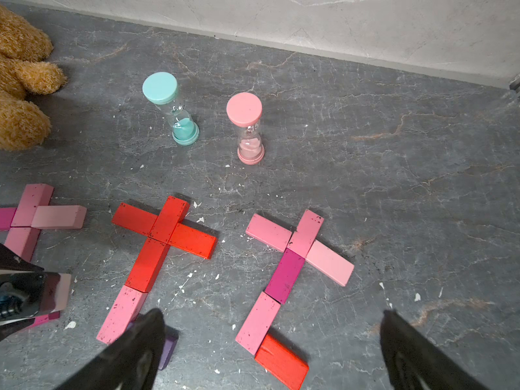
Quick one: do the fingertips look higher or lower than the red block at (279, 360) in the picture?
Higher
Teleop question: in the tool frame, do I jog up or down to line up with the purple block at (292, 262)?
Down
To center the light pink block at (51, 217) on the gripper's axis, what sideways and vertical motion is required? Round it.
Left 0.32 metres, down 0.07 metres
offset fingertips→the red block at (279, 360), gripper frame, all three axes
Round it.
Right 0.00 metres, down 0.19 metres, forward 0.09 metres
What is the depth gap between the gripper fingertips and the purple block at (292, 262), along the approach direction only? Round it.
0.16 metres
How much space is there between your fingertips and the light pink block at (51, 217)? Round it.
0.38 metres
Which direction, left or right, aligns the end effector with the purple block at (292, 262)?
Right
